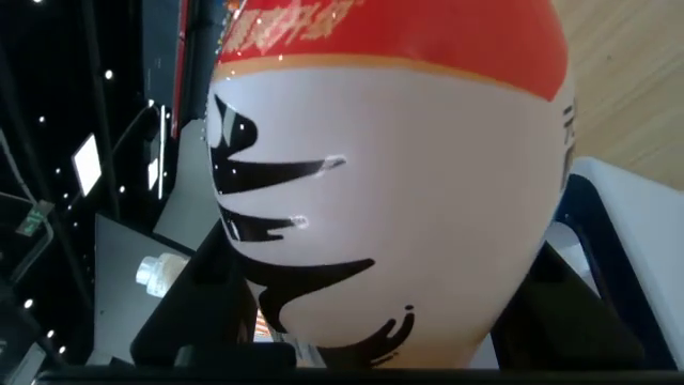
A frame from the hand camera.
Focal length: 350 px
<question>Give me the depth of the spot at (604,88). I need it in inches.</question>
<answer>roughly 7.9 inches</answer>
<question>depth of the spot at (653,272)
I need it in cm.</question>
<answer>roughly 9.5 centimetres</answer>
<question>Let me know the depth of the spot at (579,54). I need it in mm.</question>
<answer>roughly 225 millimetres</answer>
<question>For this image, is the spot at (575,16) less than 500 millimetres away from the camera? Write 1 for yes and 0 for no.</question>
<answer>1</answer>
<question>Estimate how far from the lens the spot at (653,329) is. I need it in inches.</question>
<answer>roughly 3.5 inches</answer>
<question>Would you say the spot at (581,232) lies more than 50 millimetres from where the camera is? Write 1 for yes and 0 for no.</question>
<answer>1</answer>
